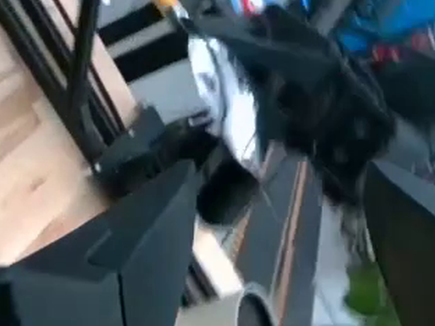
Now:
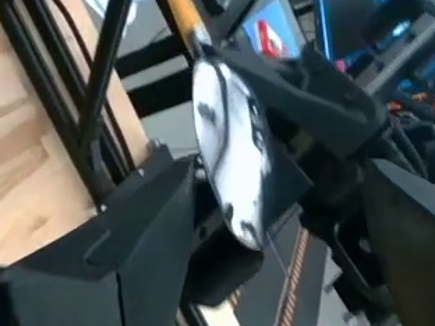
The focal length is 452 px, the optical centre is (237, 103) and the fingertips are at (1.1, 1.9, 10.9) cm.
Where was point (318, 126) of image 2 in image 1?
[285, 67]
